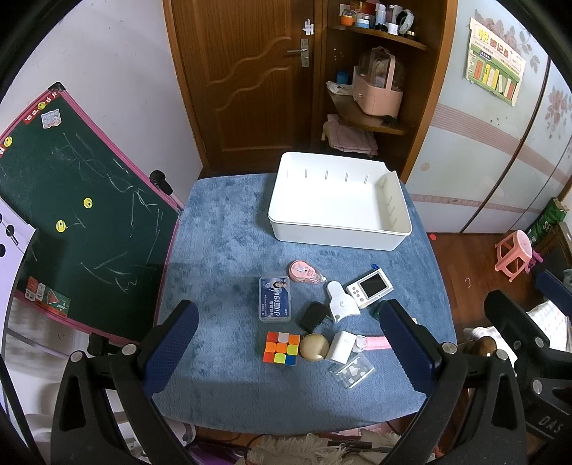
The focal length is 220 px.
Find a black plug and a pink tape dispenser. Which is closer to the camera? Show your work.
Black plug: pixel (313, 317), depth ≈ 37.9 cm
Pink tape dispenser: pixel (304, 271), depth ≈ 43.7 cm
Comparison: 37.9 < 43.7
Answer: black plug
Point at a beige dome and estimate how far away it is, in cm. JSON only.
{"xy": [314, 348], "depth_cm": 34.9}
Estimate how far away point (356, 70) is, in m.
0.826
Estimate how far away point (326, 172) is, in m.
0.574
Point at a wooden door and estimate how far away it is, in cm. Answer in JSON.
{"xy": [247, 82], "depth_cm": 105.2}
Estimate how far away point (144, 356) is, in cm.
6.1
